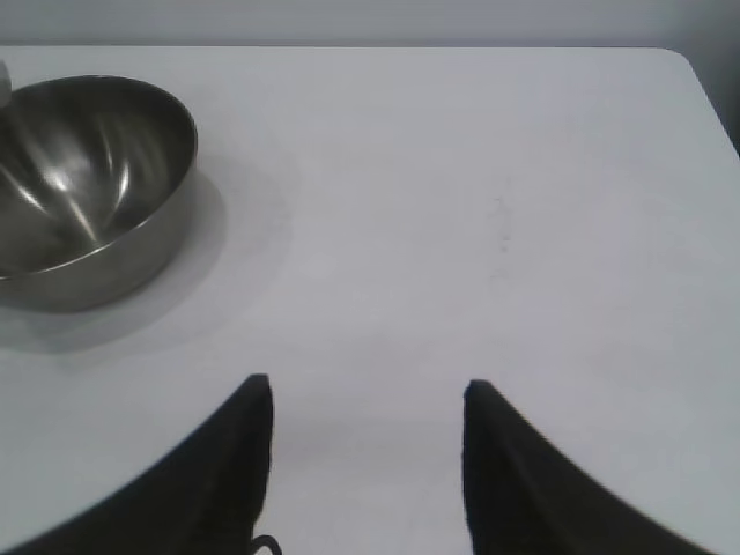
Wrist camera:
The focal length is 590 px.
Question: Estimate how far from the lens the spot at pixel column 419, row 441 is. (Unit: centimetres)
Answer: 35.7

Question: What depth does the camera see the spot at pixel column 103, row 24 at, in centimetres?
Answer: 73.1

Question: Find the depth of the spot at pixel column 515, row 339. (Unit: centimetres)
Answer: 40.1

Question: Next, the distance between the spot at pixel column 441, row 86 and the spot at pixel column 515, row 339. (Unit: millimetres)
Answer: 318

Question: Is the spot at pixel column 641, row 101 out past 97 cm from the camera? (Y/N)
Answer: N

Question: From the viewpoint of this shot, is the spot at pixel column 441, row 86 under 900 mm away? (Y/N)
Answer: Y

